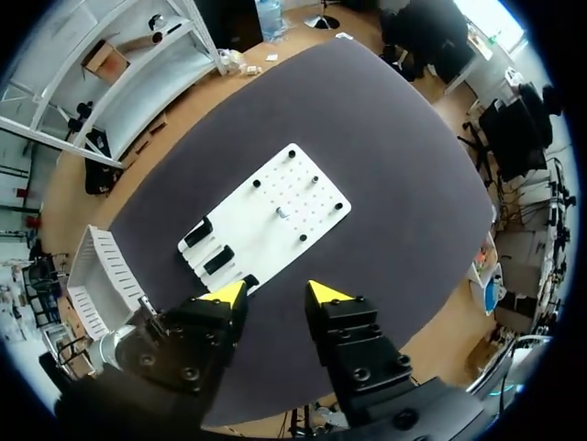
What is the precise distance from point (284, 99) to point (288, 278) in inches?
13.82

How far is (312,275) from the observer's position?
0.33m

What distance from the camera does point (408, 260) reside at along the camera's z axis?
0.32 metres

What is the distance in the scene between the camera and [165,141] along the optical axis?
117.8 centimetres

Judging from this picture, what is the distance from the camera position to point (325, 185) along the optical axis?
1.078ft

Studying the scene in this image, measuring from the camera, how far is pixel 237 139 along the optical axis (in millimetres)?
351

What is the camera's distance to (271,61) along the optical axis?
46.12 inches

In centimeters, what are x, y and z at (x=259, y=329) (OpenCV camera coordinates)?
(-4.4, 22.0, 32.5)

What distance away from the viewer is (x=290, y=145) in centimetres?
33.7

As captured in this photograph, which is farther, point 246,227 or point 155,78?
point 155,78

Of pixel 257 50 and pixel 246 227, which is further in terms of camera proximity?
pixel 257 50

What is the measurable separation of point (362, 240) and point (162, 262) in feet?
1.31

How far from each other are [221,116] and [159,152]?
1.16 metres

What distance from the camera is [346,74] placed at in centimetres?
35.0

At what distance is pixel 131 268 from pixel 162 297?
11.3 centimetres

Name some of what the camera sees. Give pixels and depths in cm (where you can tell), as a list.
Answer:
- box [92, 281]
- board [312, 187]: 33.0 cm

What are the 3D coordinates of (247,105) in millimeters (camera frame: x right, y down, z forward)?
(-73, -229, 356)

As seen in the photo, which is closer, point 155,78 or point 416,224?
point 416,224
